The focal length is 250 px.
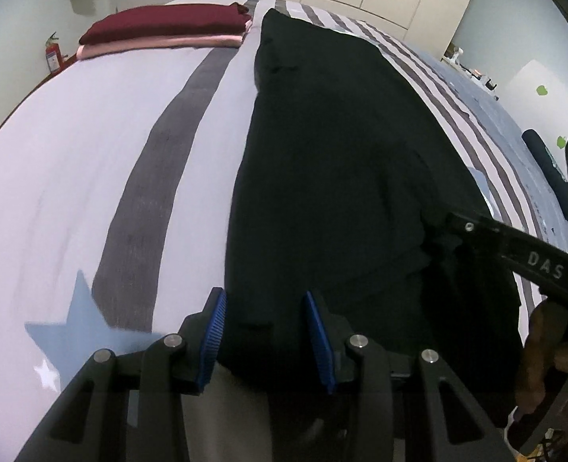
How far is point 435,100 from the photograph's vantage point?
392 millimetres

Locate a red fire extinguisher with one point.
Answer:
(52, 53)

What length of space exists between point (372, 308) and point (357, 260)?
0.098ft

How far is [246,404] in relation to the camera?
100 millimetres

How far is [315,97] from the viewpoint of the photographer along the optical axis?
0.220 metres

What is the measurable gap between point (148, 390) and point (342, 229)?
0.130m

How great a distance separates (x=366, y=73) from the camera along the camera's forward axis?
0.308 m

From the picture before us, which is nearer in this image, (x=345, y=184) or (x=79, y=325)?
(x=79, y=325)

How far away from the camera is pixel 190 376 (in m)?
0.060

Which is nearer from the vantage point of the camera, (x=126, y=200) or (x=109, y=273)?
(x=109, y=273)

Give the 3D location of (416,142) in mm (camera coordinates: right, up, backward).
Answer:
(152, 100, -239)

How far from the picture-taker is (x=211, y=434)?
0.291 feet

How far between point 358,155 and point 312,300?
132mm

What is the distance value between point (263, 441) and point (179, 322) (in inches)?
3.09

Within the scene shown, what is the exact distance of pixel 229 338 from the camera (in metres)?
0.108

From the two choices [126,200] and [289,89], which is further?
[289,89]

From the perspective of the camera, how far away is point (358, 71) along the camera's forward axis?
30.3cm

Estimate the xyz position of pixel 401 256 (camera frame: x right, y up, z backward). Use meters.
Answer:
(0.079, -0.017, -0.151)
